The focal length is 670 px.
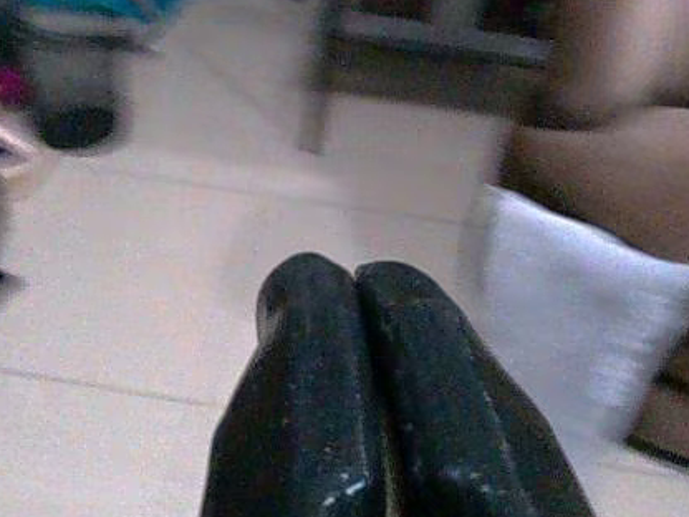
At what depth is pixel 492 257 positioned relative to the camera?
84.7cm

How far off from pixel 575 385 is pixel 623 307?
109 mm

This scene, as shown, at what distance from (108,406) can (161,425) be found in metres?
0.082

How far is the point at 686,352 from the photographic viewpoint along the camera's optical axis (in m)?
0.865

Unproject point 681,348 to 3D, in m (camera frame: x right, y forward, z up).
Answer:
(0.417, 0.868, -0.111)

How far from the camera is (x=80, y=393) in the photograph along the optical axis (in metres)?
0.941

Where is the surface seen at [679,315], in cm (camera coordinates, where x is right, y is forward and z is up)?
(37.6, 78.4, -6.4)

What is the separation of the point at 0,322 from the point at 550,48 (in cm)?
91.1

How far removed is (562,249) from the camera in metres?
0.797

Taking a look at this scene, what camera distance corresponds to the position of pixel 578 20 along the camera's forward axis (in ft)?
2.978

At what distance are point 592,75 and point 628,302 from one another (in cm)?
34.0

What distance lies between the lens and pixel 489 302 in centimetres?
84.7

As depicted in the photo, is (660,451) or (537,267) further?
(660,451)

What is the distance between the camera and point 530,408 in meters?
0.073

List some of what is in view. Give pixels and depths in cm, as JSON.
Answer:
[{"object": "pillow", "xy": [588, 312], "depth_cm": 78.9}]

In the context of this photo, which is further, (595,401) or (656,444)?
(656,444)

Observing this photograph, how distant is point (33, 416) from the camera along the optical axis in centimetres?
90.1
